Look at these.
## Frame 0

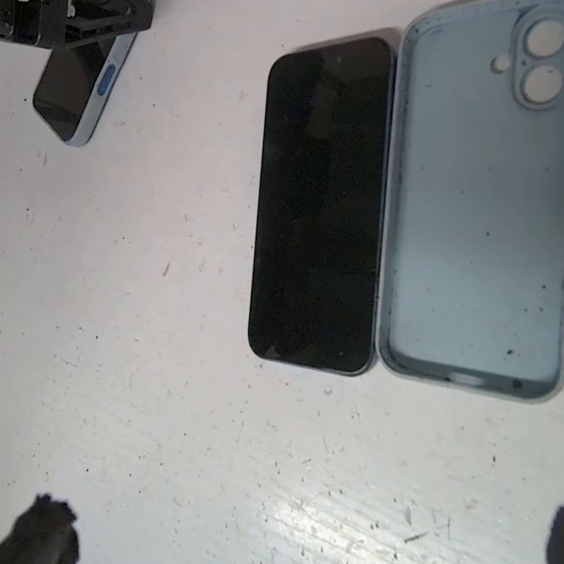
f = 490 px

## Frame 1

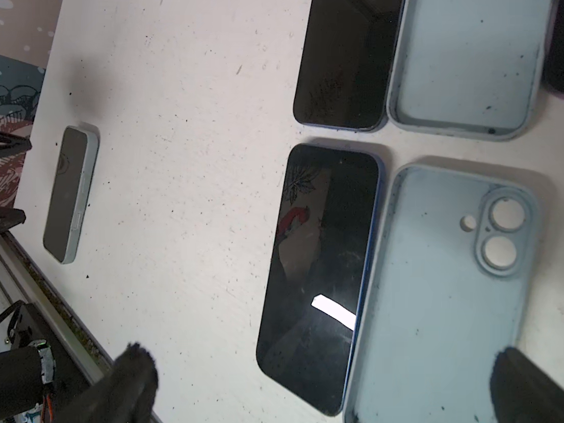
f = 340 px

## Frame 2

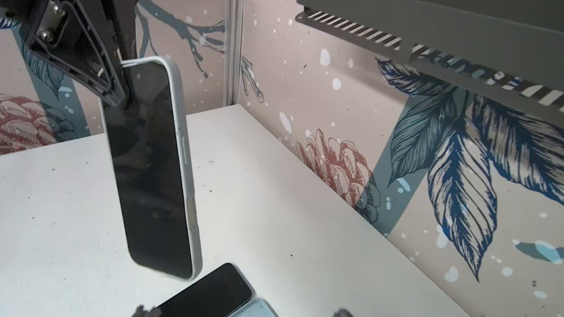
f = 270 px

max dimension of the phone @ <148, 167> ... 14.8 cm.
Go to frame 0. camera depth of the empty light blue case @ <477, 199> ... 20.3 cm.
